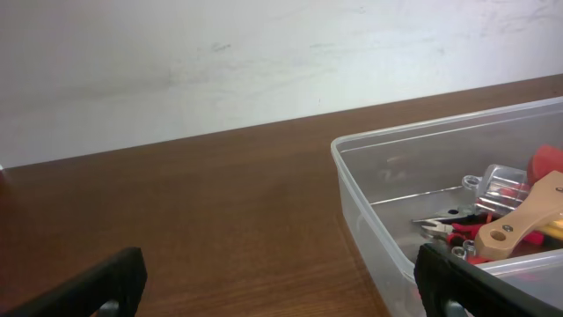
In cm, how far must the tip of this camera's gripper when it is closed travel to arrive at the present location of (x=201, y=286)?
23.6

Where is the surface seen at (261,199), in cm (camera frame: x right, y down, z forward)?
(-2.9, 5.6, 40.3)

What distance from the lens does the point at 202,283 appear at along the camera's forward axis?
0.975ft

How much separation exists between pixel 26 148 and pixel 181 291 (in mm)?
546

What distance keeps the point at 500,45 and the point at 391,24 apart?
0.839ft

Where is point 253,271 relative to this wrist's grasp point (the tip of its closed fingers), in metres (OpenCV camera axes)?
(-0.029, 0.085, 0.206)

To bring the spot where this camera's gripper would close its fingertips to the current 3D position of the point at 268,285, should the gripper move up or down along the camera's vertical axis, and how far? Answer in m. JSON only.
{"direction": "down", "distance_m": 0.092}

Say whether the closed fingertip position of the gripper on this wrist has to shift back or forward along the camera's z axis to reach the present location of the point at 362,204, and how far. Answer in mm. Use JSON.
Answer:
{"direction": "forward", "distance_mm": 138}

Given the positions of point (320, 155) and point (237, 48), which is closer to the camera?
point (320, 155)

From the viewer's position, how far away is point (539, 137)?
0.339m

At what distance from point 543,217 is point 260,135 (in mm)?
440

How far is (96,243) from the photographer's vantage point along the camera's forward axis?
0.369m

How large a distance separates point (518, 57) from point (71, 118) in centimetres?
96.1

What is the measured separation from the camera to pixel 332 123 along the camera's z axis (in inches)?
22.85

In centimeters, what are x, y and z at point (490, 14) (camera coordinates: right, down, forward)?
(42.4, -29.5, 57.5)

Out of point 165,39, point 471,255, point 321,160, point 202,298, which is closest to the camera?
point 471,255

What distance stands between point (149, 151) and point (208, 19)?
0.285 m

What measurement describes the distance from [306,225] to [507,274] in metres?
0.209

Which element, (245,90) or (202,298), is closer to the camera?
(202,298)

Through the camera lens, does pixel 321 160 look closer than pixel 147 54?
Yes

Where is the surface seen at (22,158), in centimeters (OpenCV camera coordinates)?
(-54.9, -0.3, 59.7)

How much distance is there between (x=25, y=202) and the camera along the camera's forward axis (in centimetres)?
47.7

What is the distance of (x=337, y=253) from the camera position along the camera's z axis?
30.7cm

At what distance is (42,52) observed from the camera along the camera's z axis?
515 millimetres

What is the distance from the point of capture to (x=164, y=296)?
0.947 ft

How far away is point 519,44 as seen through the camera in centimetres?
61.1

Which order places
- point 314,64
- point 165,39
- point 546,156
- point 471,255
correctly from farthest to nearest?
1. point 314,64
2. point 165,39
3. point 546,156
4. point 471,255
